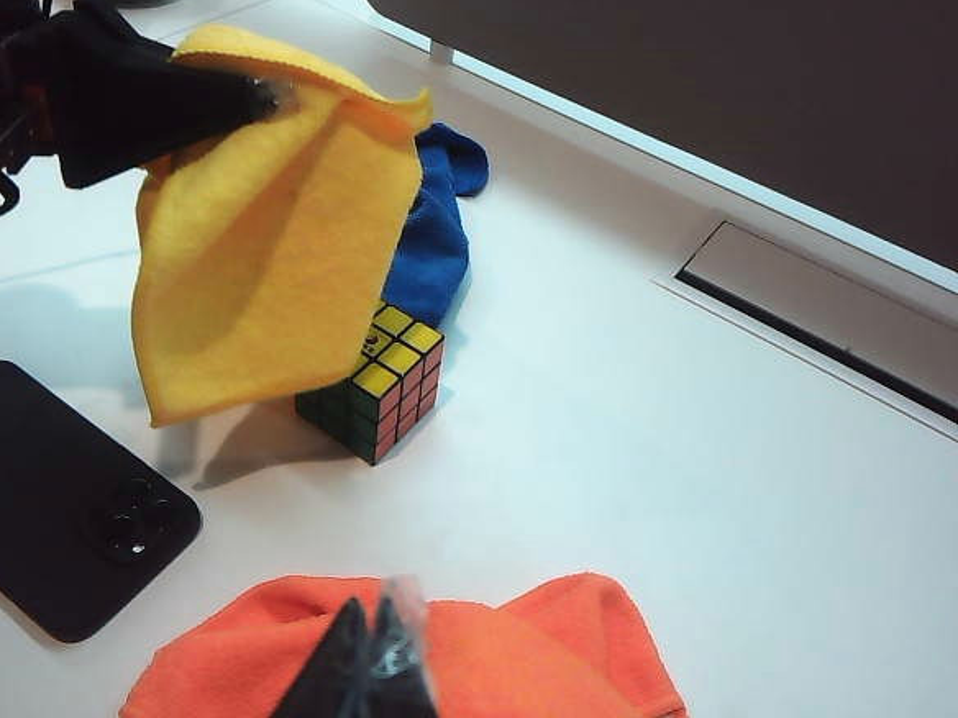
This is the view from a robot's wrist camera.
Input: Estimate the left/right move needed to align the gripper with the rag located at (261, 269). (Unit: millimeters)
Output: Roughly 73 millimeters to the left for the rag located at (261, 269).
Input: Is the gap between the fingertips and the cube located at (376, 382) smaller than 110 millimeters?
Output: no
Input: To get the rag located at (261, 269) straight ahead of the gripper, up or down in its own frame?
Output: To aim directly at the rag located at (261, 269), the end effector must shift, in its own frame, down.
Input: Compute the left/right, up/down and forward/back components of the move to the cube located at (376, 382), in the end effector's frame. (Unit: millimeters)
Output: Using the gripper's own axes, the move from the fingertips to the cube located at (376, 382) is 28 millimeters to the left, 135 millimeters down and 234 millimeters forward.
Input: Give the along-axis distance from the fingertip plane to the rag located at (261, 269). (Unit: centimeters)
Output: Roughly 22.1 centimeters ahead of the tips.
